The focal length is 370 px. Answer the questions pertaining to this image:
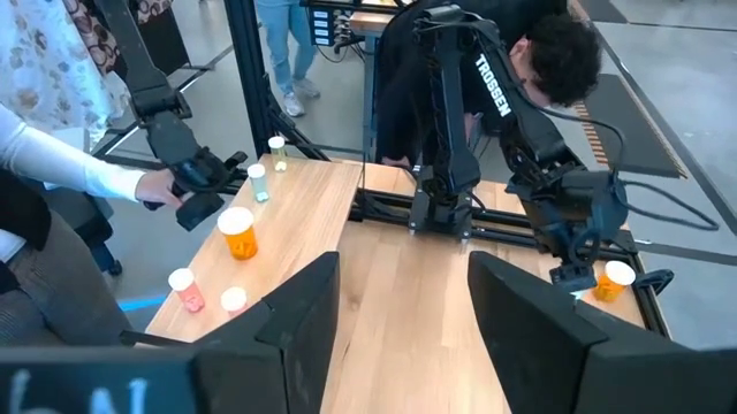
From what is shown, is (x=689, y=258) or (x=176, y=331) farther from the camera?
(x=689, y=258)

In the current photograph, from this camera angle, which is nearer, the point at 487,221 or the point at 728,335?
the point at 487,221

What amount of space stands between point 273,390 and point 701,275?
2334mm

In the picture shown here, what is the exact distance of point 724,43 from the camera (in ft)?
12.933

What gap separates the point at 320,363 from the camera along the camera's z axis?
95mm

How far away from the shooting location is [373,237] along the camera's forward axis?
763 mm

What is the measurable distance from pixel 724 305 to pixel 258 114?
209.0 cm

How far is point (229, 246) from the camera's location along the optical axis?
521 millimetres

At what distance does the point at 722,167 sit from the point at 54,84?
163.16 inches

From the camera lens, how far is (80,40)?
2248 millimetres

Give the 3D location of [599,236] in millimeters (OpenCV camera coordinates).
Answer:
(312, 41, 495)

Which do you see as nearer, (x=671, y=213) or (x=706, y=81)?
(x=671, y=213)

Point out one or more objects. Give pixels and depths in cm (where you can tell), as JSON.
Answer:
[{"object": "shelf bottles", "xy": [236, 230], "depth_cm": 49.4}, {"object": "white sleeve", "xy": [58, 161]}]

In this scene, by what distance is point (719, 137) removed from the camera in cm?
261.1

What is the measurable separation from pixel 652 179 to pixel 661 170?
0.148 m

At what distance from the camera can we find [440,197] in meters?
0.723

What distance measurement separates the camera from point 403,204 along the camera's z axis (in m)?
0.813

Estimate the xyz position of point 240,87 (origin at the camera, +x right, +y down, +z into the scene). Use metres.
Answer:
(-0.989, -0.926, 2.931)
